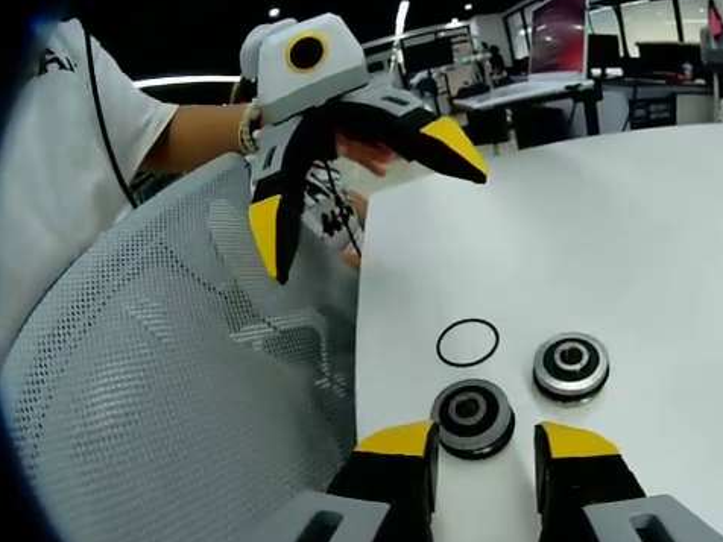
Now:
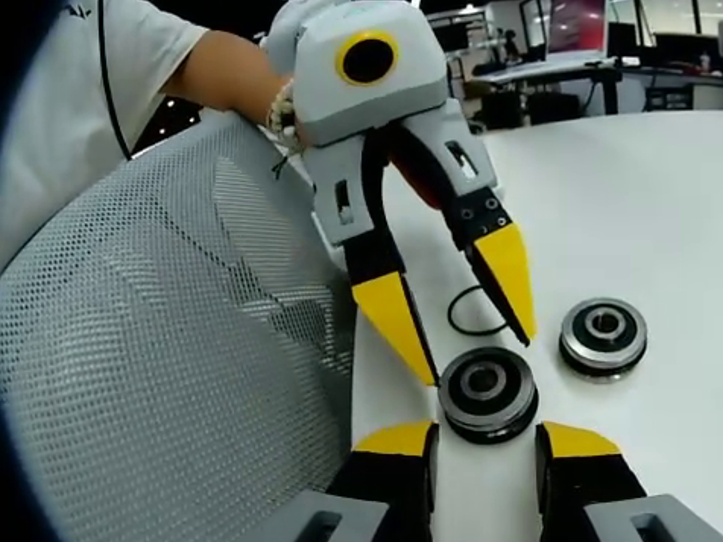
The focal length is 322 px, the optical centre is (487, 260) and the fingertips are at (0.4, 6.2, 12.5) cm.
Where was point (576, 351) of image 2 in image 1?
[547, 382]
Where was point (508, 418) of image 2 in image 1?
[490, 439]
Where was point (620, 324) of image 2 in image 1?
[584, 356]
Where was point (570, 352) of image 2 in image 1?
[542, 383]
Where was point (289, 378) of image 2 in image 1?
[289, 400]
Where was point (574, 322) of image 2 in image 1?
[545, 356]
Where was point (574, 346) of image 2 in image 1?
[545, 378]
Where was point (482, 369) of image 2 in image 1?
[465, 399]
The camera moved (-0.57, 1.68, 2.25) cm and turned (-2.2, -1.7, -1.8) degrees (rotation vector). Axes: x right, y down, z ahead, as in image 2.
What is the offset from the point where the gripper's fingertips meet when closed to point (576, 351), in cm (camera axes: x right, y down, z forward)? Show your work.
Match in image 1: (547, 382)
Lens distortion: small
Corrected for the turn = (547, 382) rotated by (2.2, 1.7, 1.8) degrees = (552, 371)
Shift in x = 552 - 576 = -24 px
Pixels from centre = 552 - 487 = 65 px
Depth = (focal length × move right - pixels from centre × move ahead) / shift = (322 × (-0.57) - 65 × 2.25) / (-24) = (-183.54 - 146.25) / (-24) = -329.79 / (-24) = 13.7 cm
Right of the camera ≈ 4.0 cm
Down from the camera ≈ 4.1 cm
Offset = (right, down, depth) - fingertips = (4.0, 4.1, 13.7) - (0.4, 6.2, 12.5) = (3.6, -2.1, 1.2) cm
Would closing now pinch that exact spot? no
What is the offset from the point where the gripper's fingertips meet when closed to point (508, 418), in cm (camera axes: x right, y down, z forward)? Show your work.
Match in image 1: (490, 439)
Lens distortion: too large to triangulate
Depth ≈ 11.6 cm
Right of the camera ≈ 0.8 cm
Down from the camera ≈ 6.2 cm
Offset = (right, down, depth) - fingertips = (0.8, 6.2, 11.6) - (0.4, 6.2, 12.5) = (0.4, 0.0, -0.9) cm
Would closing now pinch that exact spot? yes
